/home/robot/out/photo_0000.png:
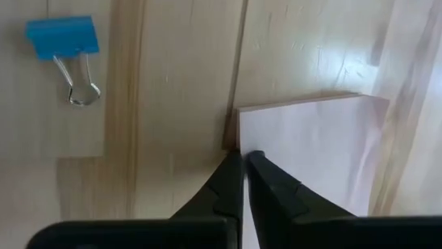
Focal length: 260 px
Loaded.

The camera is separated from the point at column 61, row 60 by 0.074 metres.
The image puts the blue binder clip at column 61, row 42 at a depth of 0.070 metres.
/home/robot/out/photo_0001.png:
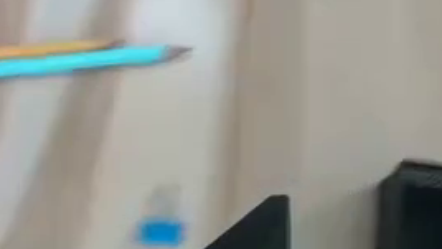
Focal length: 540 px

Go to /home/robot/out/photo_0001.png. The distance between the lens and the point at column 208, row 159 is 0.246 metres.
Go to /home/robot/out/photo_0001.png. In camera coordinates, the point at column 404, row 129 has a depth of 0.248 metres.
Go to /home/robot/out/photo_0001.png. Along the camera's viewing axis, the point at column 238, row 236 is 0.084 metres out.
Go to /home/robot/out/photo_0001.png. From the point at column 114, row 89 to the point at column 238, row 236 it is 0.185 metres.
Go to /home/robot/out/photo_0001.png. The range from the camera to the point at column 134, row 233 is 0.235 metres.
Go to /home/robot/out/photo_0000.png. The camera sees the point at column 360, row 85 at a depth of 0.131 metres.
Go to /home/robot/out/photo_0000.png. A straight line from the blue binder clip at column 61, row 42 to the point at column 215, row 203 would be 0.058 metres long.
